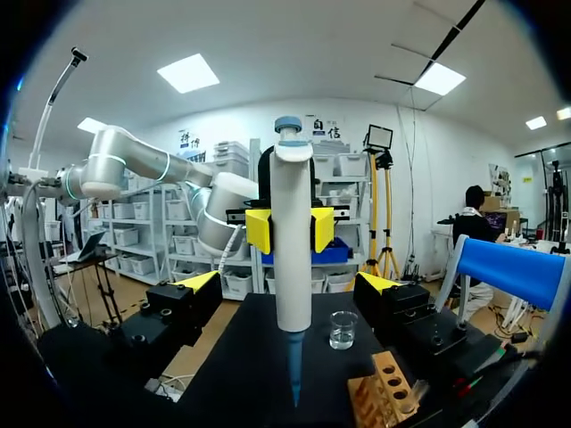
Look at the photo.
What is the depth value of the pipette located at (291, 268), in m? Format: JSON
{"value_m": 0.11}
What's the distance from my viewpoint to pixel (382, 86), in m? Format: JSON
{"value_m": 1.87}
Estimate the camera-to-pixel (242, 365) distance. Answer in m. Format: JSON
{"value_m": 0.29}
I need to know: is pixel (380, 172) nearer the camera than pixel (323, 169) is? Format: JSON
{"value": false}
